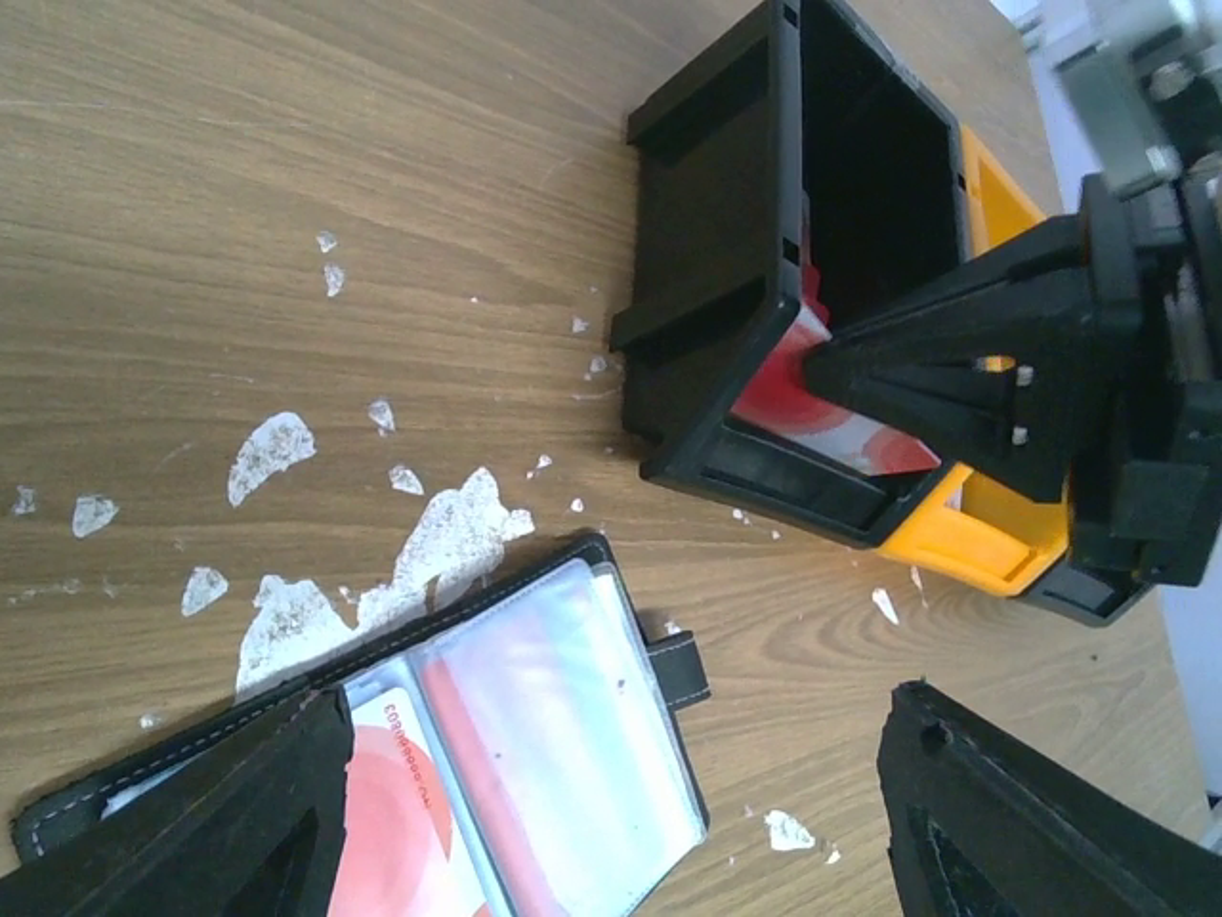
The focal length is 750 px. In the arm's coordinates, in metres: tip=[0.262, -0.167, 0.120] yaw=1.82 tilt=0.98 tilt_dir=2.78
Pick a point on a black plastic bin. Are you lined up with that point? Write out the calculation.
Black plastic bin: at (799, 104)
Where the gripper would land if lowered straight down: (312, 721)
Offset right in the picture ≈ 0.099 m
Offset up in the picture ≈ 0.178 m
Picture right, in the arm's axes = (cos(yaw), sin(yaw)) = (cos(1.82), sin(1.82)) = (-0.247, 0.969)
Picture up, in the arm's axes = (-sin(yaw), cos(yaw)) = (-0.969, -0.247)
Move = offset right · picture right + offset up · picture up = 0.099 · (-0.247, 0.969) + 0.178 · (-0.969, -0.247) = (-0.197, 0.052) m
Target = tip + move = (0.262, -0.167) + (-0.197, 0.052) = (0.065, -0.115) m
Distance to move = √((-0.197)² + 0.052²) = 0.204 m
Lined up (within 0.02 m)? 0.204 ≥ 0.02, so no
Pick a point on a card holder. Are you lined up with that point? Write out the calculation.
Card holder: at (62, 816)
Where the gripper would land if lowered straight down: (312, 721)
Offset right in the picture ≈ -0.046 m
Offset up in the picture ≈ -0.016 m
Picture right, in the arm's axes = (cos(yaw), sin(yaw)) = (cos(1.82), sin(1.82)) = (-0.247, 0.969)
Picture up, in the arm's axes = (-sin(yaw), cos(yaw)) = (-0.969, -0.247)
Move = offset right · picture right + offset up · picture up = -0.046 · (-0.247, 0.969) + (-0.016) · (-0.969, -0.247) = (0.027, -0.041) m
Target = tip + move = (0.262, -0.167) + (0.027, -0.041) = (0.289, -0.208) m
Distance to move = √(0.027² + (-0.041)²) = 0.049 m
Lined up (within 0.02 m)? 0.049 ≥ 0.02, so no
